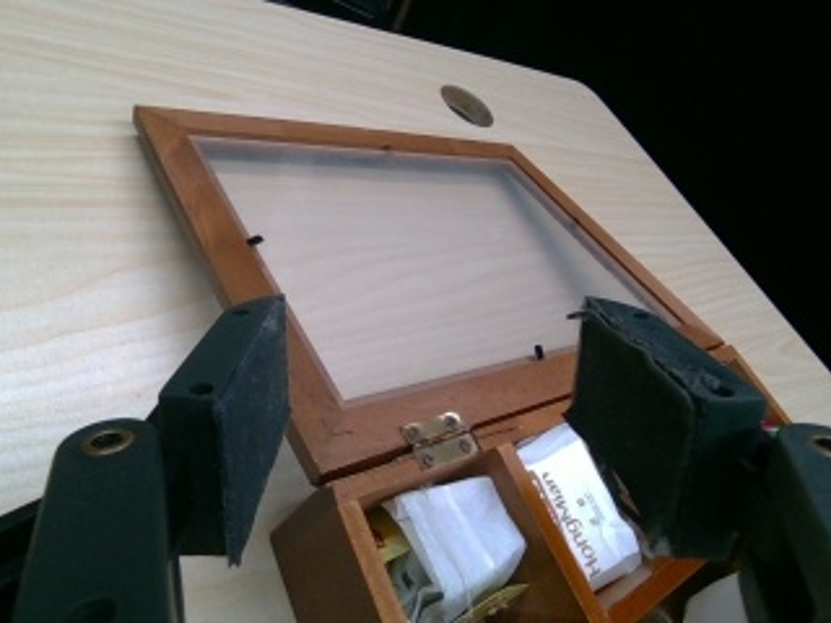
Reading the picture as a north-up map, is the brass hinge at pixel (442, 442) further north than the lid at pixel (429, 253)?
No
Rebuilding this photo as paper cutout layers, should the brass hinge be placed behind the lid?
No
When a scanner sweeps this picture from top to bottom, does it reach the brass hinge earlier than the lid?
No
